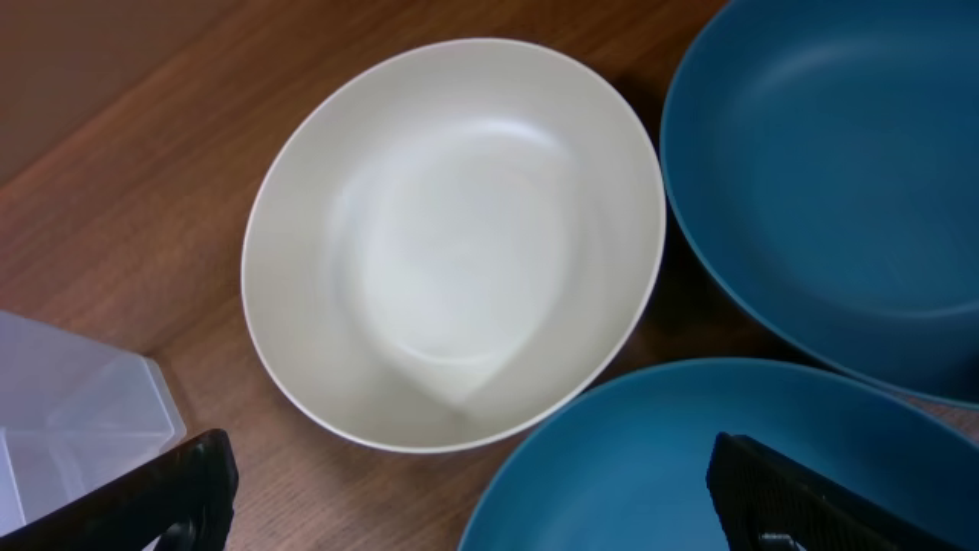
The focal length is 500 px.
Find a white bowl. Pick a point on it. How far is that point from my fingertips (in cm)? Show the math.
Where the fingertips would meet: at (484, 456), depth: about 9.5 cm
White bowl: at (456, 231), depth: about 27.5 cm
Ahead = object depth - fingertip depth = 27.5 - 9.5 = 18.0 cm
Right of the fingertips: about -1.6 cm
Down from the fingertips: about -5.8 cm
Total distance = sqrt(ahead^2 + right^2 + down^2) = sqrt(18.0^2 + (-1.6)^2 + (-5.8)^2) = 19.0 cm
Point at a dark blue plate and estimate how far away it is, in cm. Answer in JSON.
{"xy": [600, 487], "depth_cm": 20.6}
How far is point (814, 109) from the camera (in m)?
0.246
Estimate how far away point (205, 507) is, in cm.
8.4
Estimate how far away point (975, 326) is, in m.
0.197
